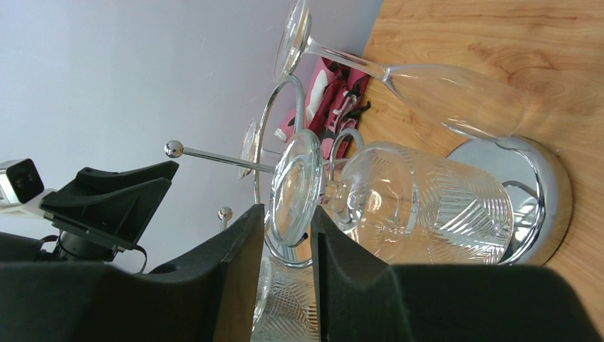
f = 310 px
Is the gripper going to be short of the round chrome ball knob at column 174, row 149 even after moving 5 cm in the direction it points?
yep
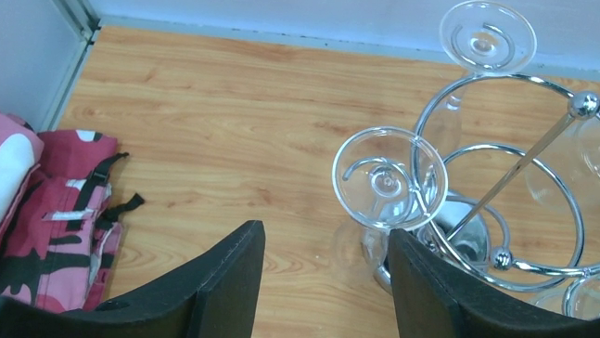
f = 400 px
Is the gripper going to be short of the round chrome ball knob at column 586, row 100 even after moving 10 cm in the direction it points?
nope
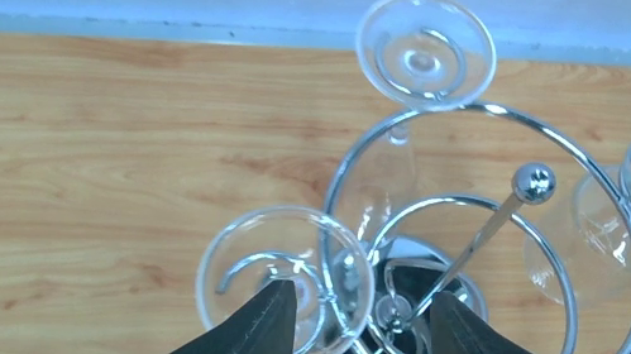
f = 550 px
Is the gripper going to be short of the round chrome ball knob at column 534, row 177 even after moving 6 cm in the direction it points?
nope
